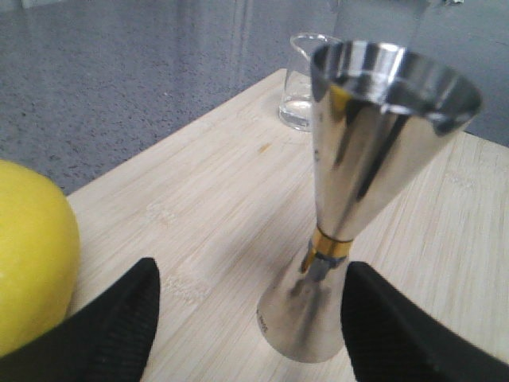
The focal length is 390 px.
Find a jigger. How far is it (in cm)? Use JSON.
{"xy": [378, 131], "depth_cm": 10.1}
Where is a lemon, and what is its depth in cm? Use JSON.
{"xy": [40, 236], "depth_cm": 12.3}
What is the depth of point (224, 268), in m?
0.188
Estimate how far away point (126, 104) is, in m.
0.333
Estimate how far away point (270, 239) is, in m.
0.210
